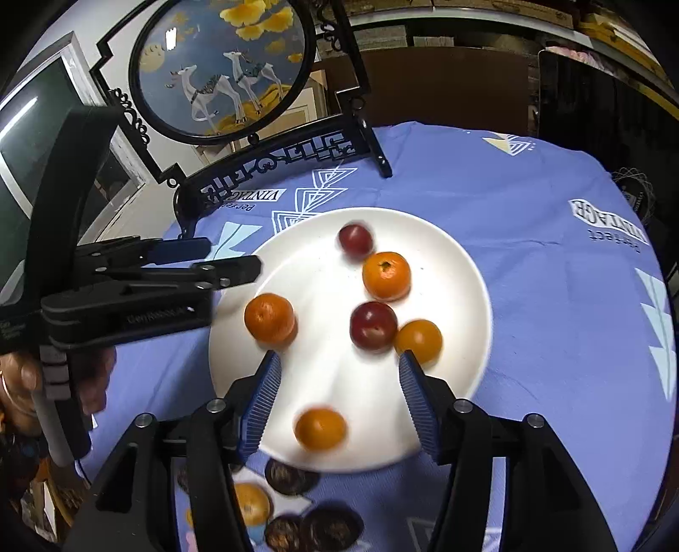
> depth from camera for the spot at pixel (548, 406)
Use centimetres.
Estimated at 14.4 cm.
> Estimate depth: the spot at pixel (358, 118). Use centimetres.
Estimated at 34.3 cm.
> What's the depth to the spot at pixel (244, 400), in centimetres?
Looks like 8.2 cm.
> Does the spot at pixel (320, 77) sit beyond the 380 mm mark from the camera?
yes
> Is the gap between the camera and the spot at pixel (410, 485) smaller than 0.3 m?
yes
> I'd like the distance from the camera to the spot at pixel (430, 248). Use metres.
I'd estimate 0.242 m.
